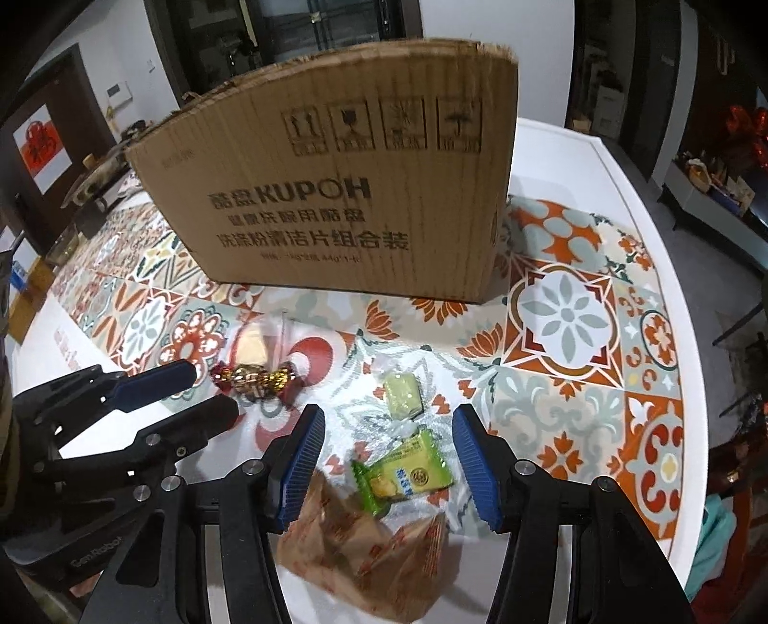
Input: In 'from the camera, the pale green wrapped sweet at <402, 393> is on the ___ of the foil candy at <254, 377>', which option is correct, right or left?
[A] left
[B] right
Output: B
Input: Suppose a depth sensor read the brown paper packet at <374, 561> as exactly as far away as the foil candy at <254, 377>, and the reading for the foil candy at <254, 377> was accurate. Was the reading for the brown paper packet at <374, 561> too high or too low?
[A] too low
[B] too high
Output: B
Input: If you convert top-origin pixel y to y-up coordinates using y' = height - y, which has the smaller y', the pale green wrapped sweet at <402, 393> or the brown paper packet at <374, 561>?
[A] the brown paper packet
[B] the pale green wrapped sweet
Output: A
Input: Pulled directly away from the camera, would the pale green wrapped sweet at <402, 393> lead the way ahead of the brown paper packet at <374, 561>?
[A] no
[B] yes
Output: B
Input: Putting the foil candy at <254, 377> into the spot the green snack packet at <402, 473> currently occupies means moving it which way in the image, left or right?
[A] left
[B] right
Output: B
